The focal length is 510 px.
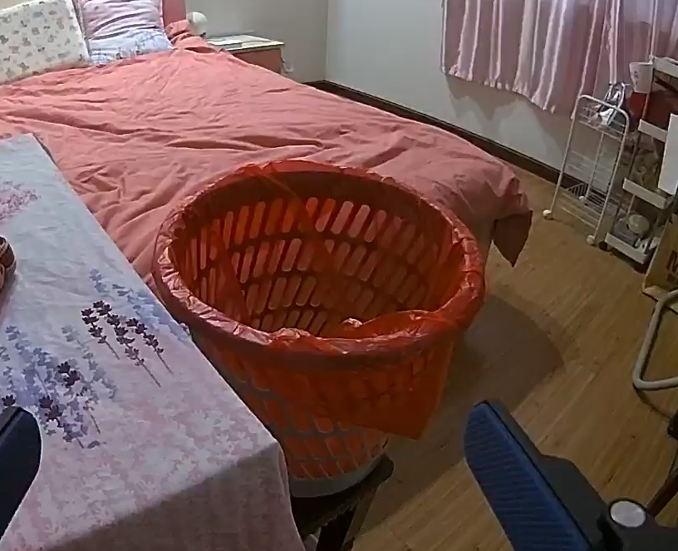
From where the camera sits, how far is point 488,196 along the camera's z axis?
3.941 feet

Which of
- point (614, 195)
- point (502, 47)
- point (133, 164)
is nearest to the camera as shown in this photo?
point (133, 164)

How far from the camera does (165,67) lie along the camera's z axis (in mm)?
1844

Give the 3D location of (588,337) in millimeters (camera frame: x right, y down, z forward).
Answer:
(770, 189, 1434)

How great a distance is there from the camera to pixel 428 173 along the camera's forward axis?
1139mm

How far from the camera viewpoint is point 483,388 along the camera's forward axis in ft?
4.074

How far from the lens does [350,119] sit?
1416 mm

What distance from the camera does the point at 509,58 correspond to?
2.258 metres

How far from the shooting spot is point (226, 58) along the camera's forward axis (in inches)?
78.00

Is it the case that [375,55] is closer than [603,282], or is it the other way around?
[603,282]

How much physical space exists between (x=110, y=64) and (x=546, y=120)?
6.631 feet

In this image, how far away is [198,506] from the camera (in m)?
0.220

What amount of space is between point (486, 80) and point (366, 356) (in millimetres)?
2444

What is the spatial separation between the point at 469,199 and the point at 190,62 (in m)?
1.356

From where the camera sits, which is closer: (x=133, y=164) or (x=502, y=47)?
(x=133, y=164)

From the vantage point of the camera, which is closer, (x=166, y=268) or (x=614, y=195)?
(x=166, y=268)

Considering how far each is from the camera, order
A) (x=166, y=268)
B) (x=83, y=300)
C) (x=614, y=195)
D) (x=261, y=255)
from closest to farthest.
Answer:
1. (x=83, y=300)
2. (x=166, y=268)
3. (x=261, y=255)
4. (x=614, y=195)

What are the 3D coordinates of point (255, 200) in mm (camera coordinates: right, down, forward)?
(-84, -76, 511)

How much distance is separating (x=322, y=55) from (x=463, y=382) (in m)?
2.601

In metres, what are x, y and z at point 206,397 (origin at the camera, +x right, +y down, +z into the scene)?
(-0.068, 0.064, 0.258)

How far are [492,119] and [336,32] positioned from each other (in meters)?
1.215

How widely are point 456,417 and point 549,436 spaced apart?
0.796 ft

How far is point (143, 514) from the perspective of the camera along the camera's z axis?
20.1cm
